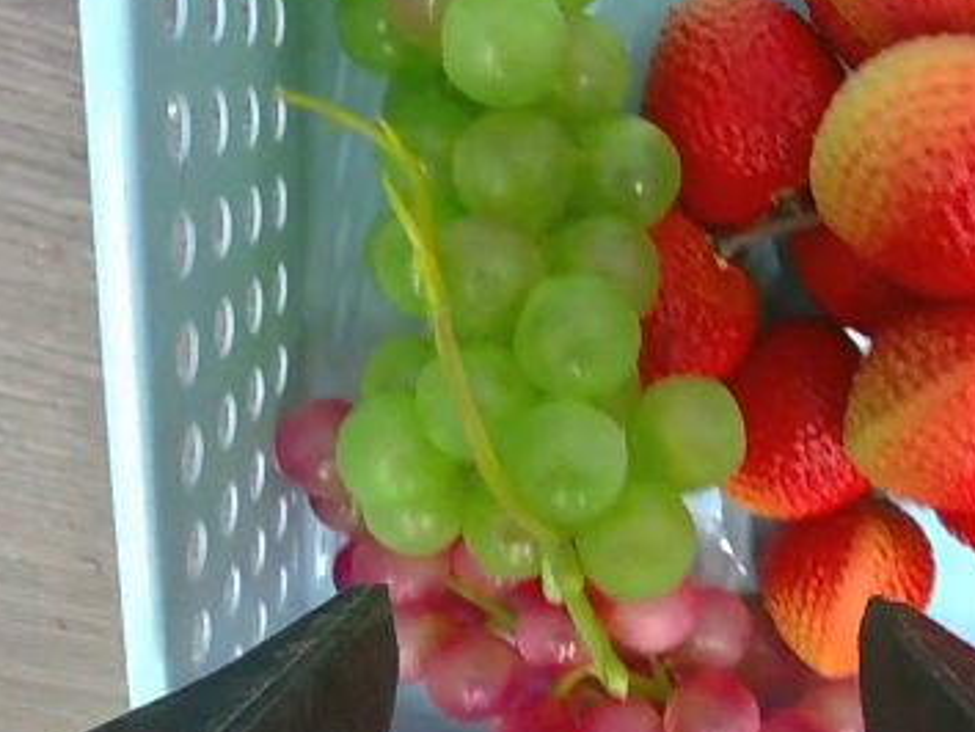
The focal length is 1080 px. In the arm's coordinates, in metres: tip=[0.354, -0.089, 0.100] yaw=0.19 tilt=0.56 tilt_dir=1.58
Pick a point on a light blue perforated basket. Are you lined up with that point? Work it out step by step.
Light blue perforated basket: at (172, 323)
Going straight down, the gripper lands at: (613, 570)
Offset right in the image: about -0.060 m
Offset up in the image: about 0.039 m
Image right, in the arm's axes = (cos(yaw), sin(yaw)) = (cos(0.19), sin(0.19)) = (0.982, 0.189)
Image up, in the arm's axes = (-sin(yaw), cos(yaw)) = (-0.189, 0.982)
Move = offset right * image right + offset up * image up = -0.060 * (0.982, 0.189) + 0.039 * (-0.189, 0.982) = (-0.066, 0.027) m
Goal = tip + move = (0.354, -0.089) + (-0.066, 0.027) = (0.288, -0.062) m
Length of the move = sqrt((-0.066)^2 + 0.027^2) = 0.071 m
Lined up (within 0.02 m)? 0.071 >= 0.02, so no
